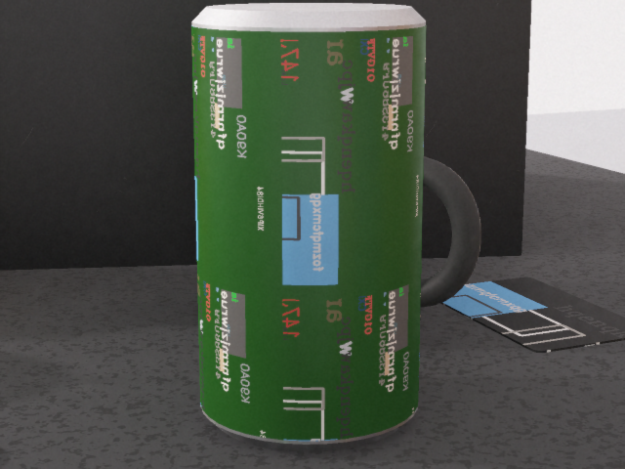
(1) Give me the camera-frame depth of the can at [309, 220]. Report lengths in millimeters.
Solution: 314
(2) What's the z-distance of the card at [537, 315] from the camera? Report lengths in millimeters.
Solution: 458
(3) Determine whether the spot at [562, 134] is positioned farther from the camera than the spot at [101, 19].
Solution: yes
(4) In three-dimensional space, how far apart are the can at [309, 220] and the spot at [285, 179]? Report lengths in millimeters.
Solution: 13
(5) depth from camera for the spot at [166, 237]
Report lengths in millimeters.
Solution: 533
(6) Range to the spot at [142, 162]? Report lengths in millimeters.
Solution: 524
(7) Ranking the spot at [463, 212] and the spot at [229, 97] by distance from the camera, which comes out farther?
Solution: spot at [463, 212]
